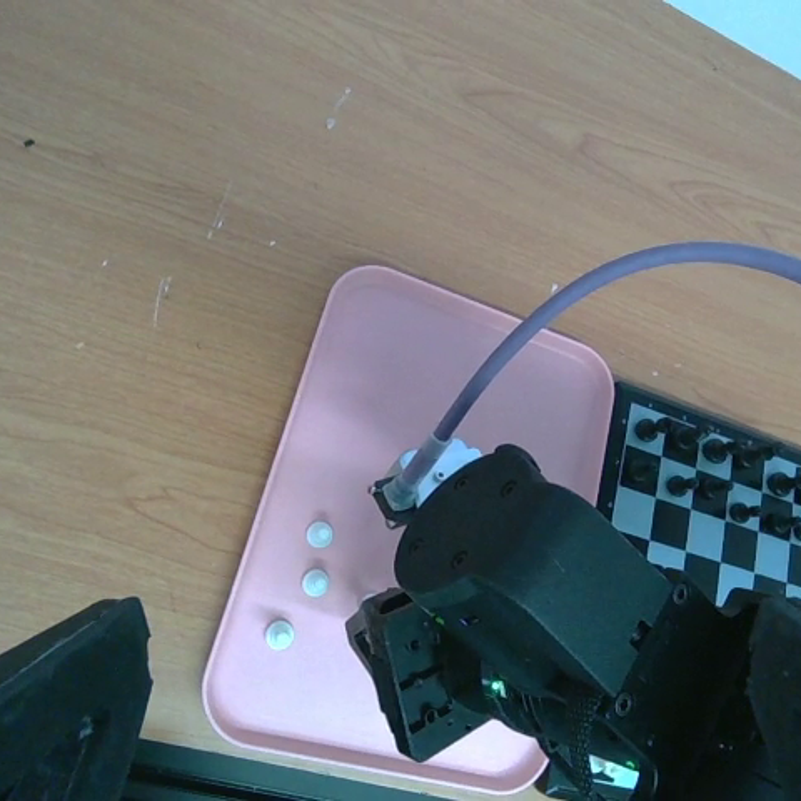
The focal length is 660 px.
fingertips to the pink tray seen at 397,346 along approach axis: 35 centimetres
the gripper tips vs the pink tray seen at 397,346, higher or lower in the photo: Lower
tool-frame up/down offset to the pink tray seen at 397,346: Down by 8 centimetres
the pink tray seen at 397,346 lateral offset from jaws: Left by 4 centimetres
